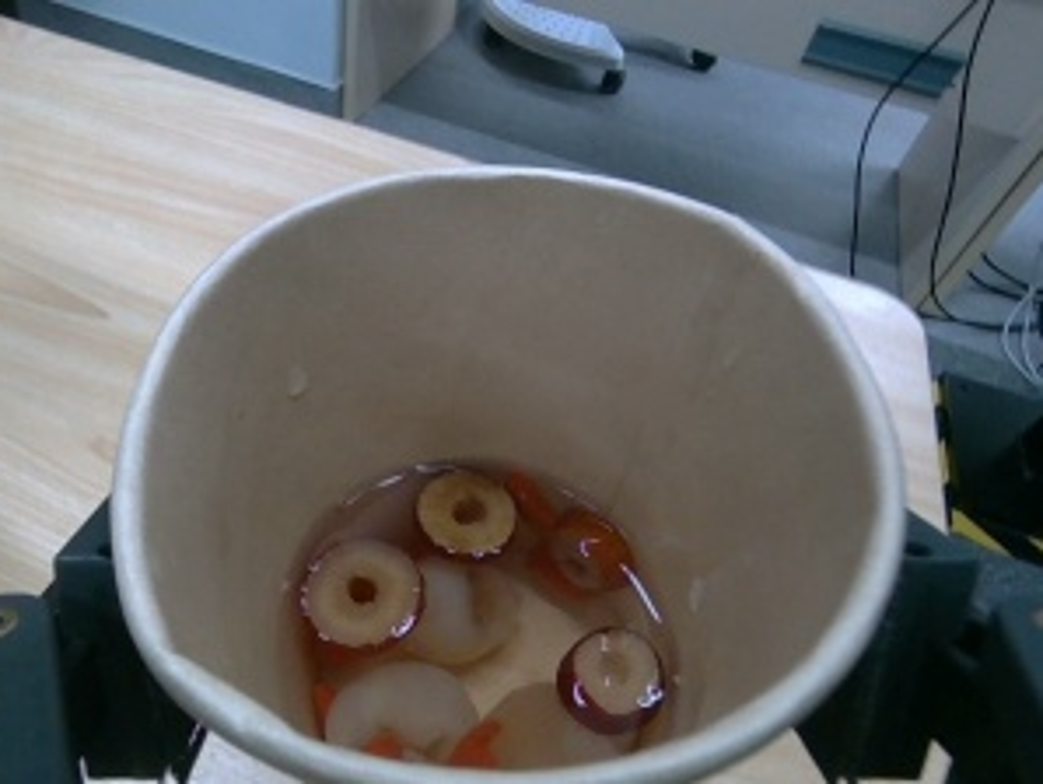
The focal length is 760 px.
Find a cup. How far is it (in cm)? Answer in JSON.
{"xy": [554, 323], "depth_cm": 11.0}
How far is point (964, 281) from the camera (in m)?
1.453
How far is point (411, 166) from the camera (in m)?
0.387
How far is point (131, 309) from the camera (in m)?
0.295
